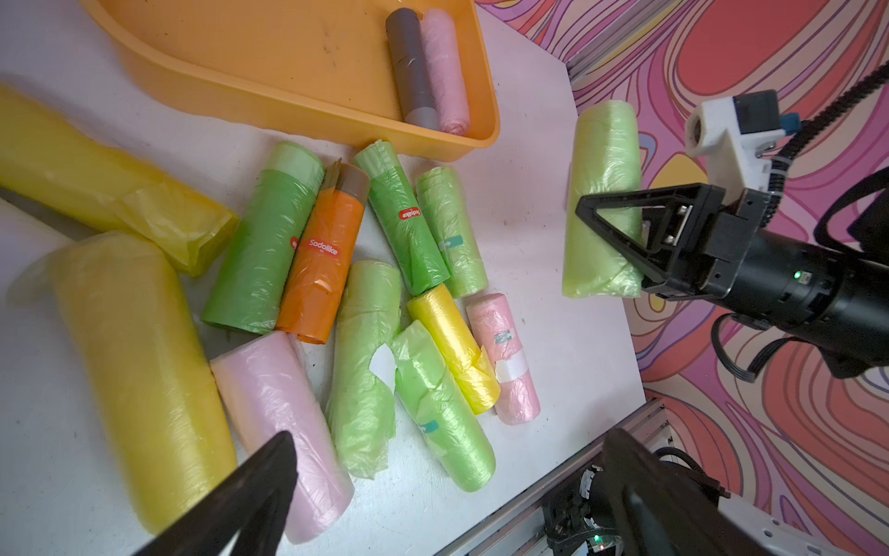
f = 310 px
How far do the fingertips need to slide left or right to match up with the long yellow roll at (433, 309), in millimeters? 12 mm left
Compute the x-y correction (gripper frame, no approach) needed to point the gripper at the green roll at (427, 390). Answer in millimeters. 16 mm left, 124 mm down
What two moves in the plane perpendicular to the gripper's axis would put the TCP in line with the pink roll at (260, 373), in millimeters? 122 mm left, 59 mm down
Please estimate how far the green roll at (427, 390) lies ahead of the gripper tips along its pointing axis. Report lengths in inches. ~5.5 in
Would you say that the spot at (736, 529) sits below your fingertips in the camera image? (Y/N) Y
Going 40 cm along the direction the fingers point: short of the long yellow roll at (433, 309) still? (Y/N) N
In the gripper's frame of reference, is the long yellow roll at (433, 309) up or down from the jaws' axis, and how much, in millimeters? 80 mm down
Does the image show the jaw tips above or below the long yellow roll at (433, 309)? below
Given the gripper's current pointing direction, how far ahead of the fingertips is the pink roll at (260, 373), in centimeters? ~9.2 cm
